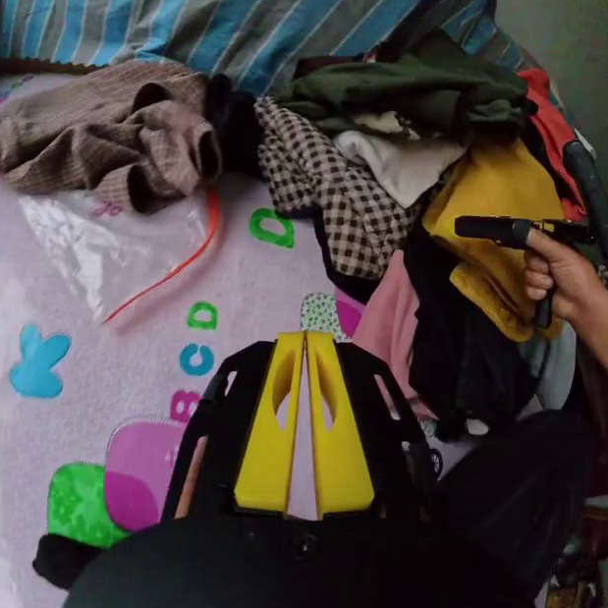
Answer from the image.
The actual distance between point (193, 443) and point (193, 382) is close to 0.240 m.
Comparing point (220, 119) with point (122, 268), the object at greater depth is point (220, 119).
Point (114, 459) and point (220, 119) sit about 0.465 m from each other.
Of point (189, 264) and point (193, 443), the one sitting further away is point (189, 264).
Measured from the camera, point (114, 459) is 0.215 m away.
The z-distance from the camera to point (193, 382) is 0.285 m.
Between point (113, 227) and point (122, 268), the distance is 0.068 m.
